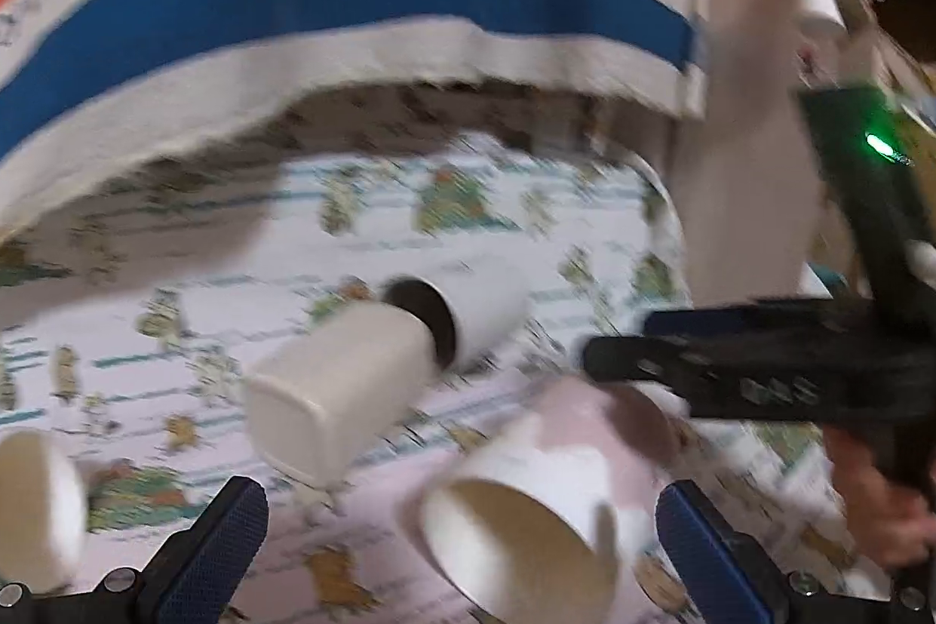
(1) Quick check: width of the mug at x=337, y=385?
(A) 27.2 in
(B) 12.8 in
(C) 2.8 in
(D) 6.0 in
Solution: C
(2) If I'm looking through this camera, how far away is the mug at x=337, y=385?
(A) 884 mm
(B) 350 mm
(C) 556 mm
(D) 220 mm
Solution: D
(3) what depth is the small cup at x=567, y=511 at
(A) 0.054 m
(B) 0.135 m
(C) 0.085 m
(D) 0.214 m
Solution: B
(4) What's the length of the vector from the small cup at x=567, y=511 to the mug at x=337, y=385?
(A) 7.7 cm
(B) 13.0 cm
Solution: B
